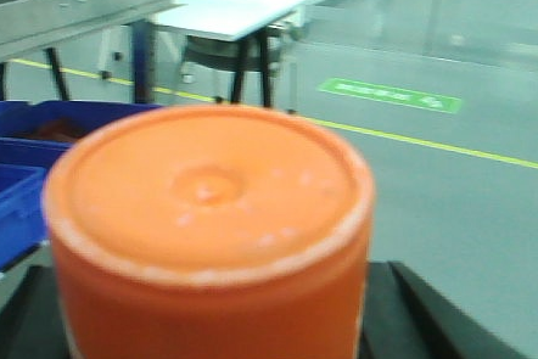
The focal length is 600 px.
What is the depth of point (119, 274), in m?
0.070
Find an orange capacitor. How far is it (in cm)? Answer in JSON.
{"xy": [208, 280], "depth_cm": 6.9}
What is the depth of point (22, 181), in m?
1.197
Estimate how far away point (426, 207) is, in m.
3.058
